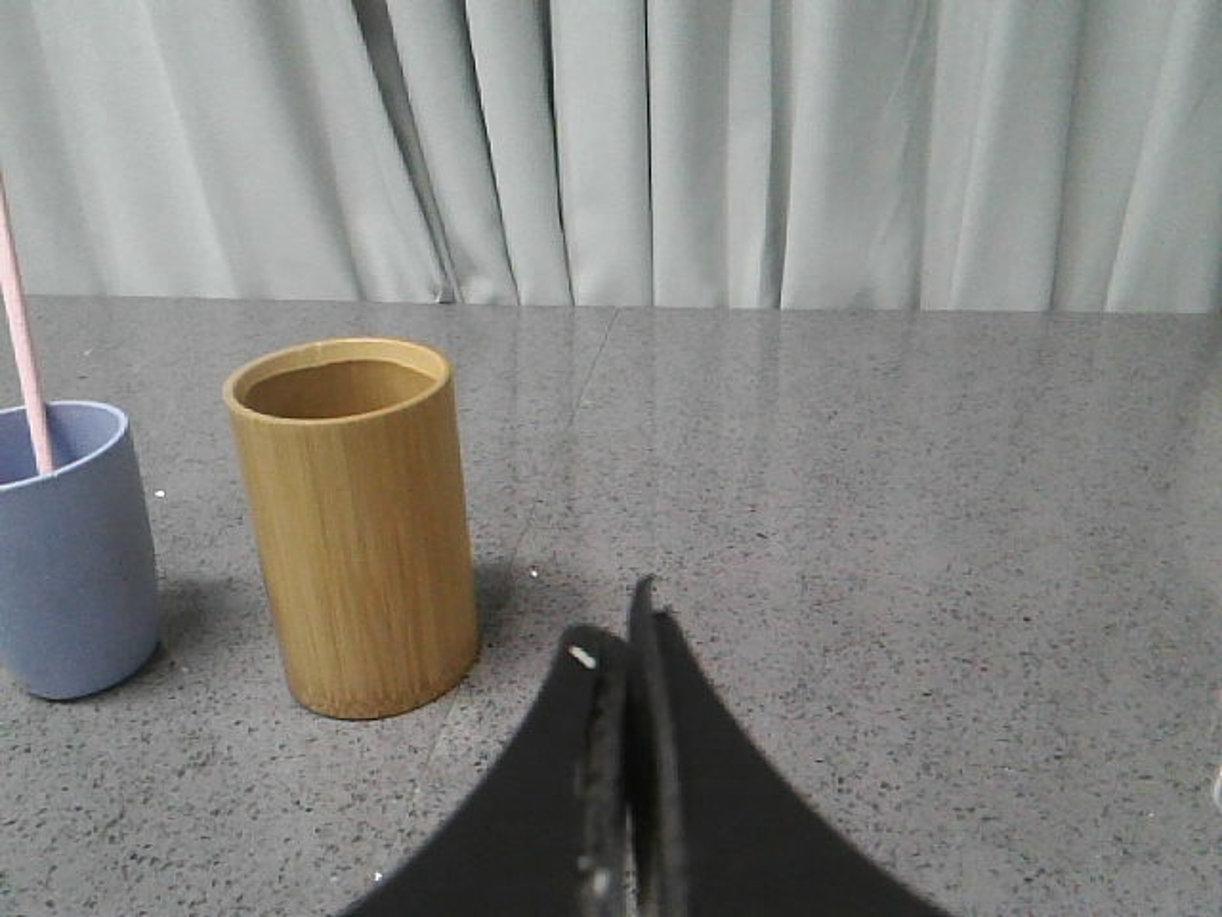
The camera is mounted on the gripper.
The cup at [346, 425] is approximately 7.5 centimeters in width.
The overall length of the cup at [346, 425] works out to 15.2 centimeters.
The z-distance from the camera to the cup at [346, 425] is 31.6 centimeters.
